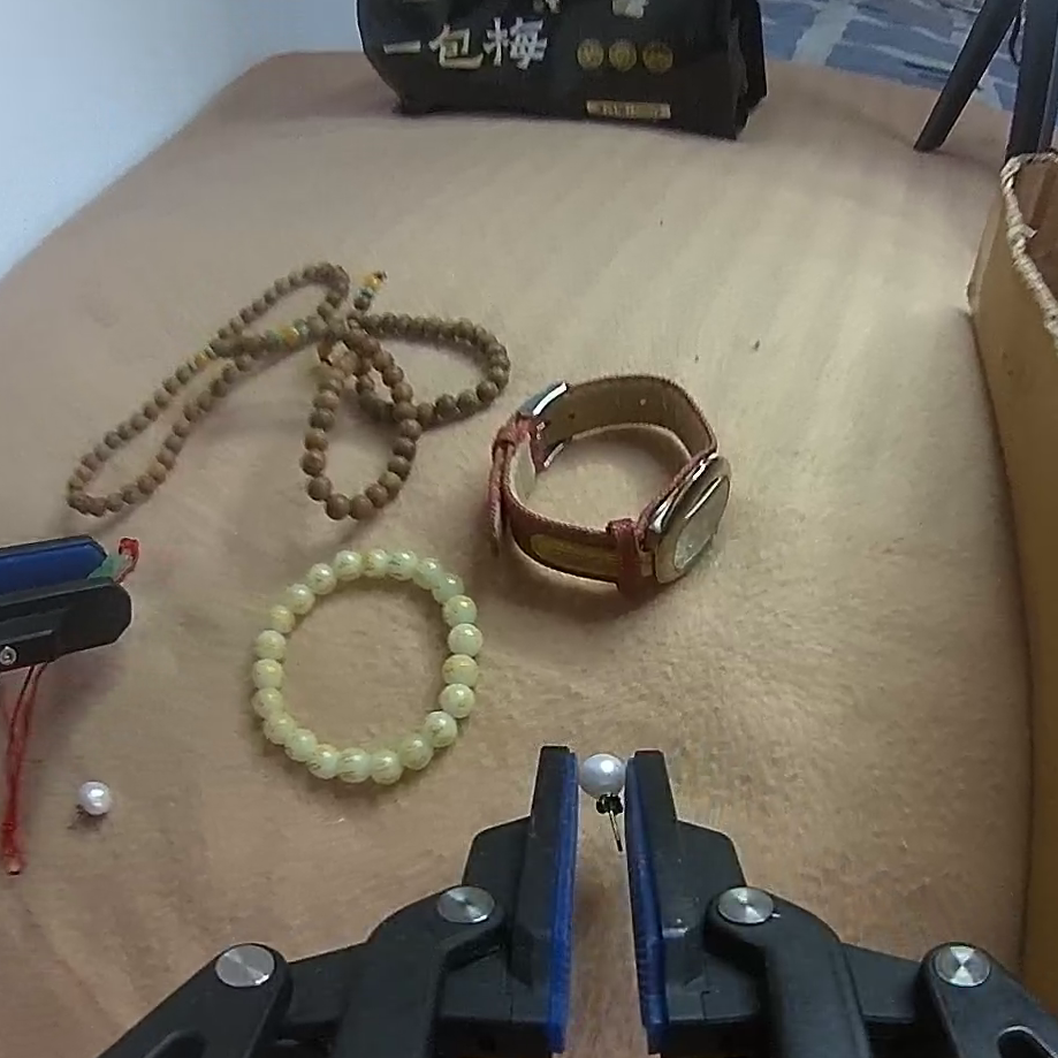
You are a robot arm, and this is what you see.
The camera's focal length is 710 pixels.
Q1. If y coordinates were measured upward from the bottom edge of the photo, which of the brown watch or the pearl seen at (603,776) would have the smaller y?
A1. the pearl

Q2. If the photo were flipped upside down, which of the brown watch or the pearl would end up nearer the bottom edge?
A2. the brown watch

